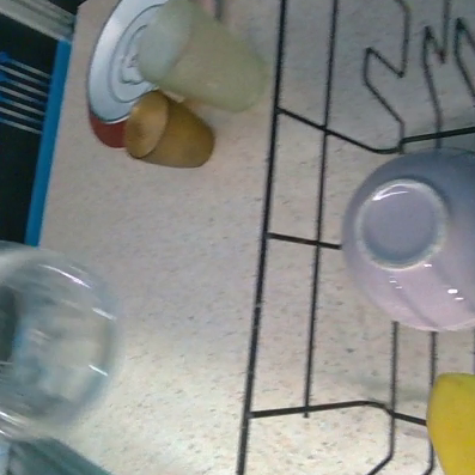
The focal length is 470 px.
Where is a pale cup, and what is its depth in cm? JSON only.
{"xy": [201, 54], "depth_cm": 40.4}
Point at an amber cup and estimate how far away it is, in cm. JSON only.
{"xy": [170, 131], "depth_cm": 45.7}
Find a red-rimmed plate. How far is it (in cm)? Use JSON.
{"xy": [115, 84], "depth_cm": 63.8}
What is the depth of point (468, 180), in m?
0.252
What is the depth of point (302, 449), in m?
0.372
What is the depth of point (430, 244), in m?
0.243
